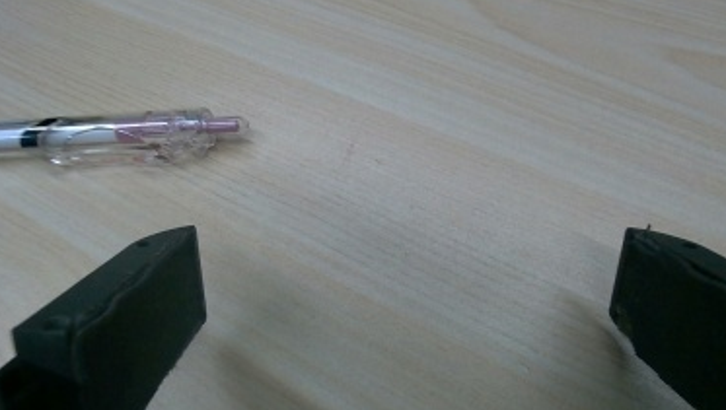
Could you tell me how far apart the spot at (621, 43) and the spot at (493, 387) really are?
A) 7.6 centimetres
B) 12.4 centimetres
B) 12.4 centimetres
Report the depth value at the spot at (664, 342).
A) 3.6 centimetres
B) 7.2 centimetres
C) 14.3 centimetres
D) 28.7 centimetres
B) 7.2 centimetres
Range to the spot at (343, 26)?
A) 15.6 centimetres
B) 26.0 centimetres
A) 15.6 centimetres
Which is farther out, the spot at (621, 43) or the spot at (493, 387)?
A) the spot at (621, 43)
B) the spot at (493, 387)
A) the spot at (621, 43)
